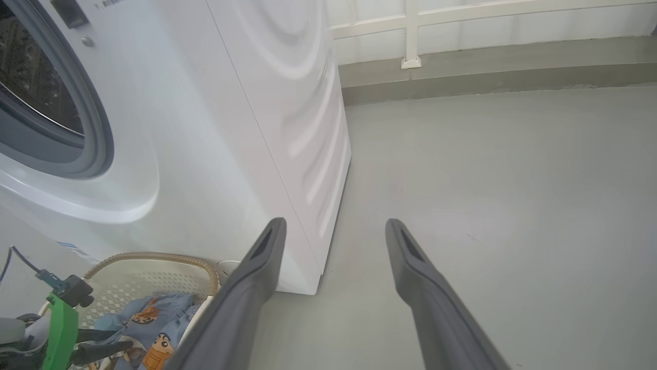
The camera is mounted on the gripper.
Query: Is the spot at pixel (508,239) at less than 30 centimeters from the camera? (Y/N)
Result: N
